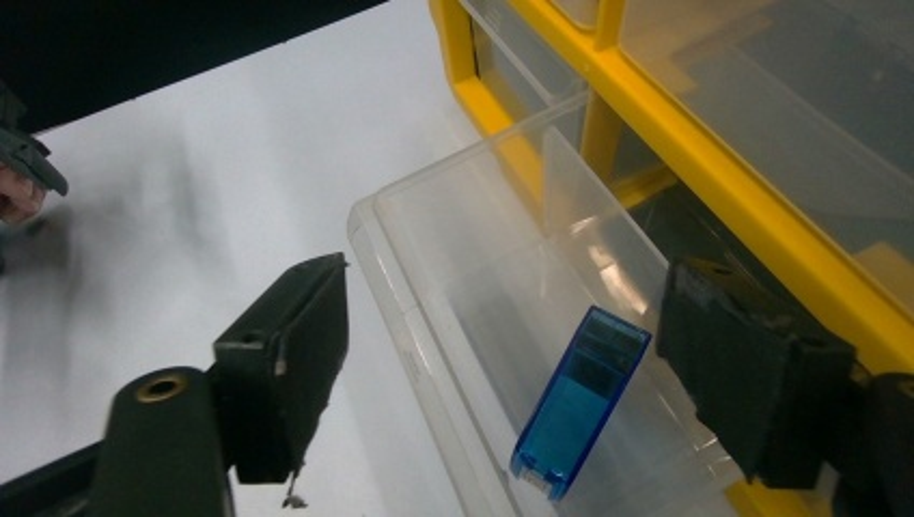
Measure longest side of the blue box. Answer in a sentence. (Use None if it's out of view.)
The length of the blue box is about 55 millimetres.
